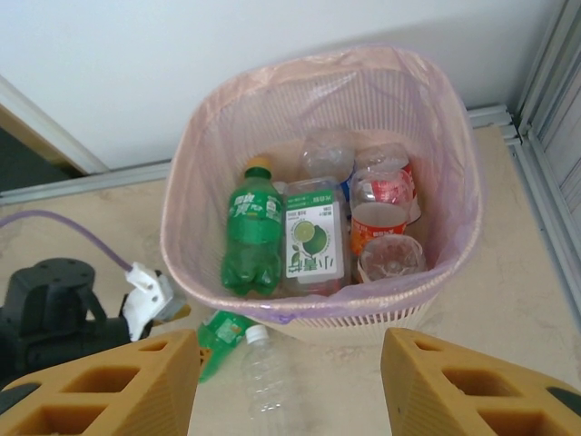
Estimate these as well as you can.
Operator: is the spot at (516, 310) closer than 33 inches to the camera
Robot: Yes
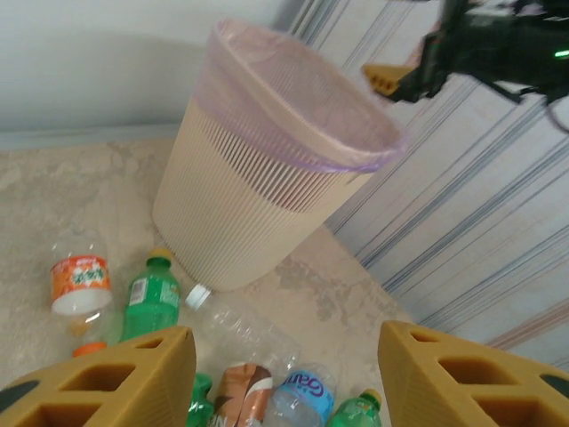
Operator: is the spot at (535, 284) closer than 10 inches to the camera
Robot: No
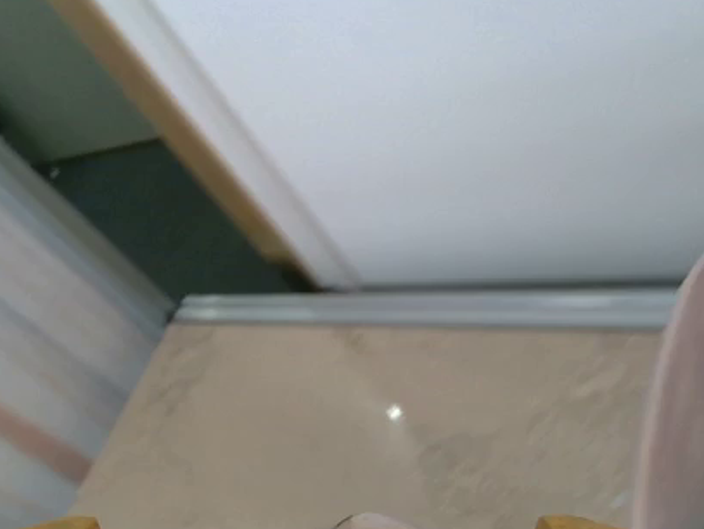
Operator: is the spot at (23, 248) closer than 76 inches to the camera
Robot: Yes
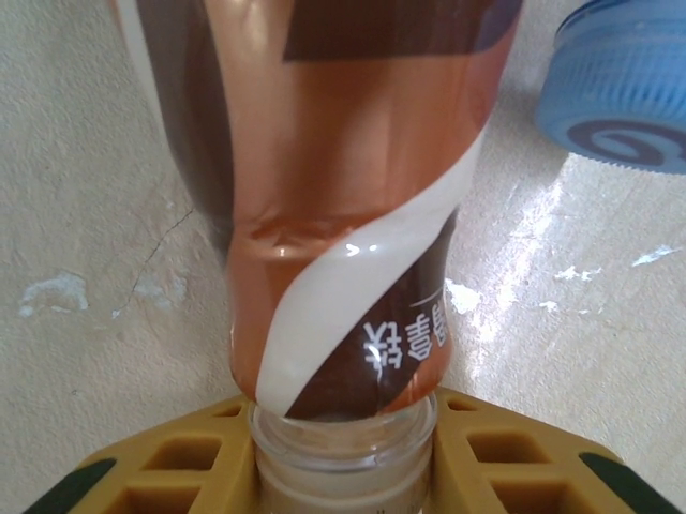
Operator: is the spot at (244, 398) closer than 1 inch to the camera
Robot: No
